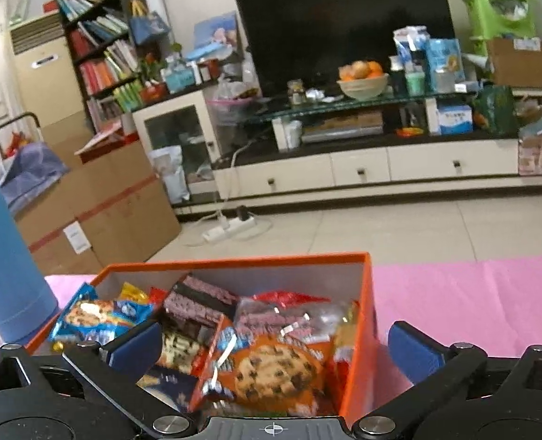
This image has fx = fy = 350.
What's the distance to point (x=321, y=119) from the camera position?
5.1 feet.
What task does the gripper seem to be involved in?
Probably picking or placing packets
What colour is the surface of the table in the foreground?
Pink
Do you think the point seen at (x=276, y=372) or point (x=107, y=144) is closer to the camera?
The point seen at (x=276, y=372).
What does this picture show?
A gripper with two blue-padded fingers faces an open box of packaged snacks on a table, with a cluttered living room behind it.
